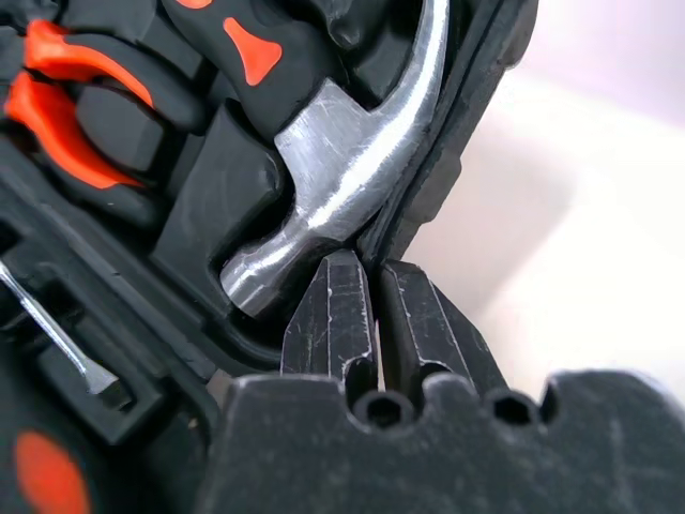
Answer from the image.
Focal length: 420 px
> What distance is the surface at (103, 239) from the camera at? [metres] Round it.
0.13m, roughly.
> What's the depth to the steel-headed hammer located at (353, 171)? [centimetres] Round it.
About 10cm.
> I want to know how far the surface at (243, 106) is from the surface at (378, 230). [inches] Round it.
Roughly 2in.
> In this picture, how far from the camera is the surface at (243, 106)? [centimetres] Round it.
It's roughly 12cm from the lens.
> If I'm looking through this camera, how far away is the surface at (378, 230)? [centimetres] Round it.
That's 10cm.
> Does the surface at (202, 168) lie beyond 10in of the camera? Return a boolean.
False
